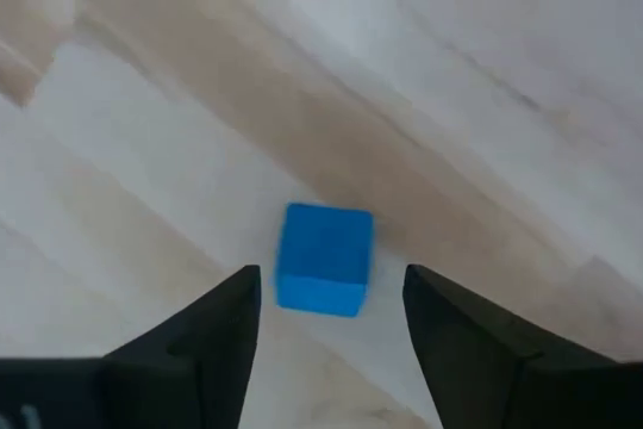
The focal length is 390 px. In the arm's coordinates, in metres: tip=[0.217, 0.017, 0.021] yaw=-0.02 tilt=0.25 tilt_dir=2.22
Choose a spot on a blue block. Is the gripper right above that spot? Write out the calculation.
Blue block: pixel (328, 232)
Where the gripper would land: (337, 264)
Gap right in the picture ~ -0.003 m
Gap up in the picture ~ 0.009 m
Picture right, in the arm's axes = (cos(yaw), sin(yaw)) = (cos(-0.02), sin(-0.02)) = (1.000, -0.020)
Picture up, in the arm's axes = (-sin(yaw), cos(yaw)) = (0.020, 1.000)
Move = gap right * picture right + gap up * picture up = -0.003 * (1.000, -0.020) + 0.009 * (0.020, 1.000) = (-0.003, 0.009) m
Goal = tip + move = (0.217, 0.017) + (-0.003, 0.009) = (0.214, 0.026) m
Length of the move = sqrt((-0.003)**2 + 0.009**2) = 0.009 m
Lined up (within 0.02 m)? 0.009 < 0.02, so yes
